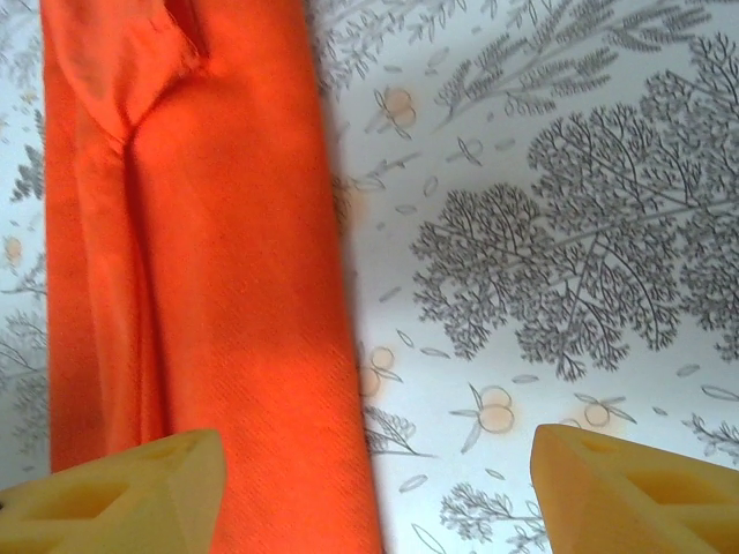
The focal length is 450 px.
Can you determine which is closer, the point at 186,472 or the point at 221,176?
the point at 186,472

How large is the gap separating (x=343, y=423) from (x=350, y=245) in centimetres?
6.5

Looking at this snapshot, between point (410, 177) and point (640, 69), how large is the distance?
0.082 m

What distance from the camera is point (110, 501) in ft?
0.235

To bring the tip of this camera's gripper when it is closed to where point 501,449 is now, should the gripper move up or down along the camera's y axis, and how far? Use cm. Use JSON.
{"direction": "down", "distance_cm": 2.1}

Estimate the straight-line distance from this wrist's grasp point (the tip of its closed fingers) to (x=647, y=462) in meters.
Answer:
0.048

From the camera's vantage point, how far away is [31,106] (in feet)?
0.844

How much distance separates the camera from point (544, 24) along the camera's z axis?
0.157 meters

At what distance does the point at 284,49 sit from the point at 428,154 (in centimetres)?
7.6

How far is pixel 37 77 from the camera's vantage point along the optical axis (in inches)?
10.18

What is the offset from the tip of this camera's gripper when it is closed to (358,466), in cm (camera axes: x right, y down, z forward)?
(-0.6, 3.0, 6.3)

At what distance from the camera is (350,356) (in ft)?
0.539

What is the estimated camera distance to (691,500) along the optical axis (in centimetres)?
6.9

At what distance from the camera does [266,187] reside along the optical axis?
17.6cm

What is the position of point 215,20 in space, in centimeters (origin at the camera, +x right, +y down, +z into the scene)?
(-6.7, -10.8, 18.9)

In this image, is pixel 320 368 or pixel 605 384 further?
pixel 320 368

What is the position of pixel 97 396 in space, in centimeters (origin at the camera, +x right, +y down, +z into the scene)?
(-12.3, 5.4, 20.0)

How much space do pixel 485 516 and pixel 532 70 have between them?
0.152 metres

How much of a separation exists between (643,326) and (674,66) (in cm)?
8.3

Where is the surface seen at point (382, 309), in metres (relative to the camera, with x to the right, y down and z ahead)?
(0.004, 0.012, 0.166)

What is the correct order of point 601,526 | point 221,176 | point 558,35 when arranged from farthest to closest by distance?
1. point 221,176
2. point 558,35
3. point 601,526

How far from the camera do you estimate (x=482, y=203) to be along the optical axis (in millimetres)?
158

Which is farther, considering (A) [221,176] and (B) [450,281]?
(A) [221,176]

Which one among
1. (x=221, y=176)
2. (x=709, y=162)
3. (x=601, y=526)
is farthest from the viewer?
(x=221, y=176)

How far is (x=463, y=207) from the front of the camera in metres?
0.160

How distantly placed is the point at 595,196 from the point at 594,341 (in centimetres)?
4.6

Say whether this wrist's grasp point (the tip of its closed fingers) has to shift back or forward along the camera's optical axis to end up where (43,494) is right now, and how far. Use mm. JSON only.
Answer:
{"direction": "back", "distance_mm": 27}
